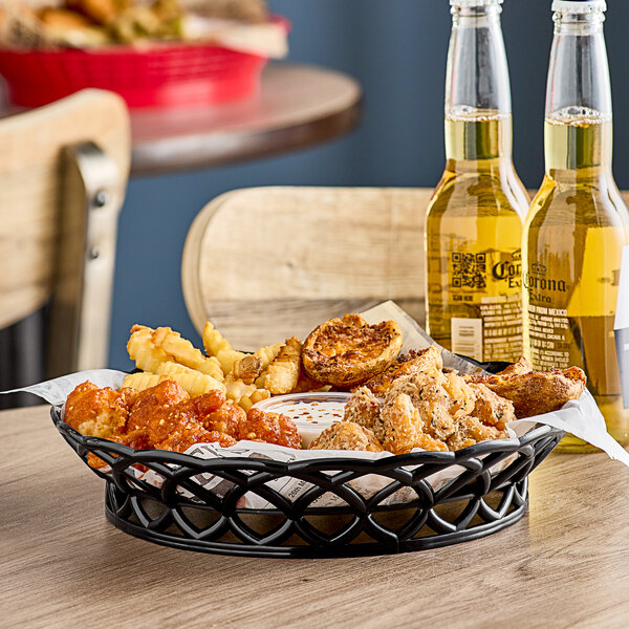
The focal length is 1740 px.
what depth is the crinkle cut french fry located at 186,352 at 1.002m
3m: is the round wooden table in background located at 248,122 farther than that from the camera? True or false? False
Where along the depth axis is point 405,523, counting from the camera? 0.897m
